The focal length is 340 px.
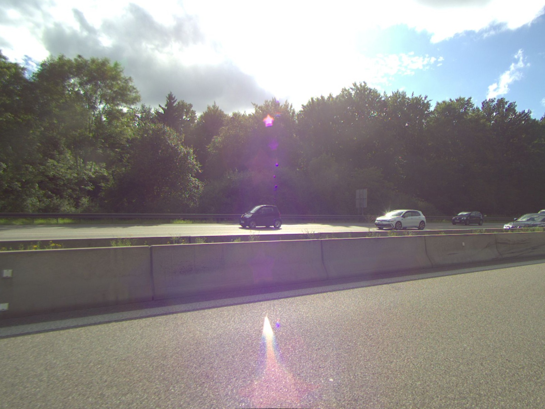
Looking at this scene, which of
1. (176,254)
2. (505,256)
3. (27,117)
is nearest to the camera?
(176,254)

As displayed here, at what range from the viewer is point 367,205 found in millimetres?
42817

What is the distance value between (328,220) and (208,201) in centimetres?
1190

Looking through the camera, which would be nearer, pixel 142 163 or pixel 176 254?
pixel 176 254

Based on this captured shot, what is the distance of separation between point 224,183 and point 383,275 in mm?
28081

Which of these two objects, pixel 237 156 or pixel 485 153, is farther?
pixel 485 153

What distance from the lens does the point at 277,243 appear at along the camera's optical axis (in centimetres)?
669

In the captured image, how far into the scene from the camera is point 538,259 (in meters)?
10.3

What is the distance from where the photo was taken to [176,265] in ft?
18.5

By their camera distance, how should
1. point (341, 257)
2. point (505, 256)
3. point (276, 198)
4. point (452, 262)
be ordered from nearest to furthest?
point (341, 257) < point (452, 262) < point (505, 256) < point (276, 198)

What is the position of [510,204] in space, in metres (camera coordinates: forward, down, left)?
(65.35, -0.06, -46.64)

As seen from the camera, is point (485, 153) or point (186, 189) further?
point (485, 153)

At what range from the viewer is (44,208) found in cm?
2614

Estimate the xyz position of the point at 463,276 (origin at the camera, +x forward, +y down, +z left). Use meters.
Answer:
(7.30, 1.52, -4.17)

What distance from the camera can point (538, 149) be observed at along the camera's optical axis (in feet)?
234

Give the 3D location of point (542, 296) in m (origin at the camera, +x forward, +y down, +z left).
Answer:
(5.95, 1.57, -4.82)

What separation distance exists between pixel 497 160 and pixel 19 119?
7263cm

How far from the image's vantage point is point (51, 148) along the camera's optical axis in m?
39.0

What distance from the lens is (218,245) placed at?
6046 millimetres

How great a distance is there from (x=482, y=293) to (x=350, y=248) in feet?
8.70

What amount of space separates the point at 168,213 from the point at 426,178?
4599 centimetres

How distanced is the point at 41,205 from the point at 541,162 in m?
94.5

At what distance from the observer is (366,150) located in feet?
207
